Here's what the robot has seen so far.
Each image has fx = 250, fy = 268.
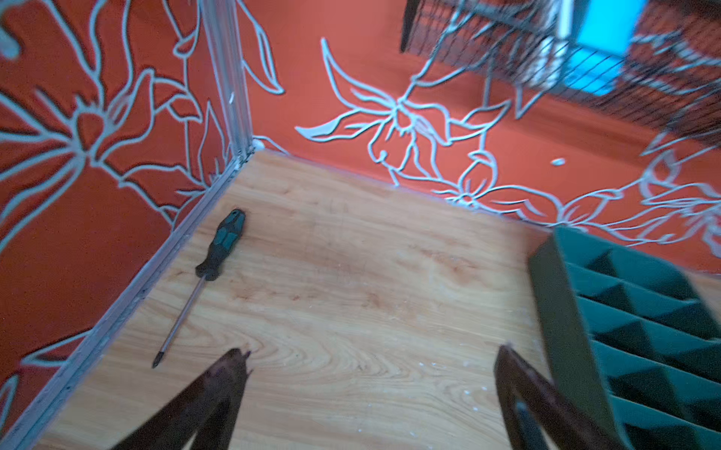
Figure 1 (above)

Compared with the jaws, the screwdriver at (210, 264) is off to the left.
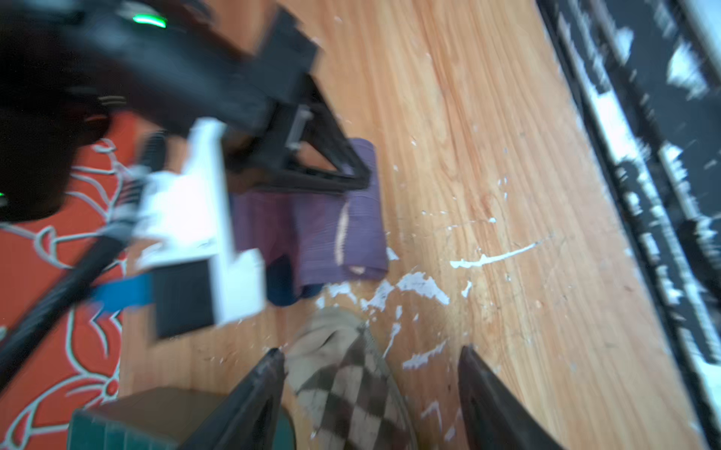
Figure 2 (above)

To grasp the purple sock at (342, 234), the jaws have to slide left.
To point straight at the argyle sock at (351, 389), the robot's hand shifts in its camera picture down.
